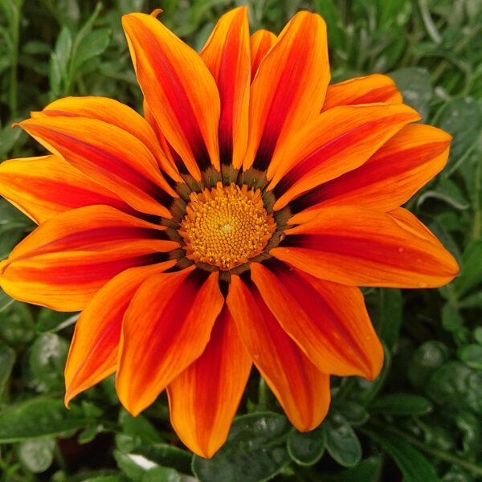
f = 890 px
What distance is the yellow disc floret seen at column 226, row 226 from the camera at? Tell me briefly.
About 175 mm.
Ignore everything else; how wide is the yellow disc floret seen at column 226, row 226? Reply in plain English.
The yellow disc floret seen at column 226, row 226: about 16 mm.
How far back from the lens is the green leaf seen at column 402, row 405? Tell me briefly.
About 182 mm.
